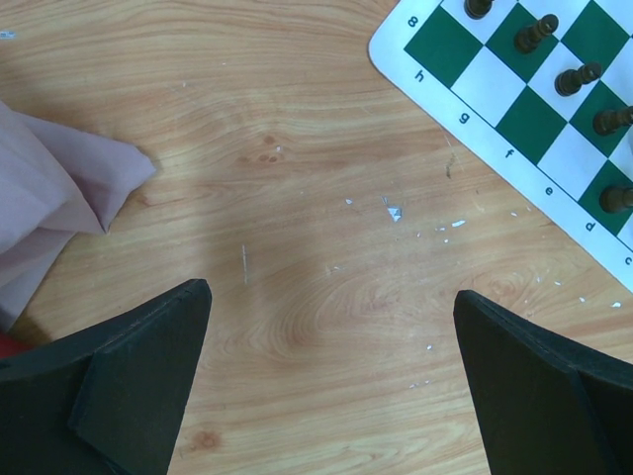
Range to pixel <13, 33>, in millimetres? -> 233 millimetres
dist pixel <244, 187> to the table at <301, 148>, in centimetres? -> 4.0 centimetres
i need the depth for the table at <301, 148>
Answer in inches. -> 9.9 inches
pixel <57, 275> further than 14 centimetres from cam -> Yes
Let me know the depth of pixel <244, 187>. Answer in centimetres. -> 24.9 centimetres
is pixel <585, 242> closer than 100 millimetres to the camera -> No
